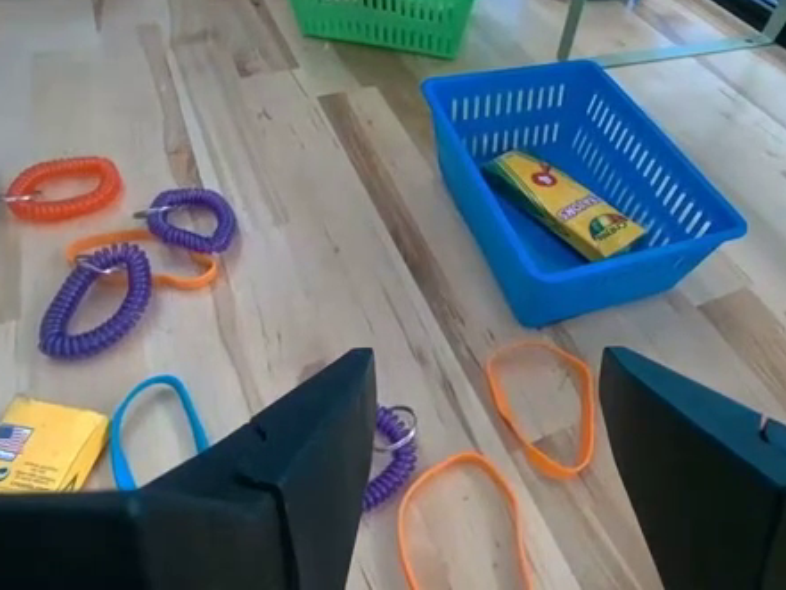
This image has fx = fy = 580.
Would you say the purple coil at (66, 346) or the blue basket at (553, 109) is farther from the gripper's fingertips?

The blue basket.

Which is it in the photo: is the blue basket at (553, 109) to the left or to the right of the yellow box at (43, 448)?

Right.

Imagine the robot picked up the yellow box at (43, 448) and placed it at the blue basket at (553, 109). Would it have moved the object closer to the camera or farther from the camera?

Farther.

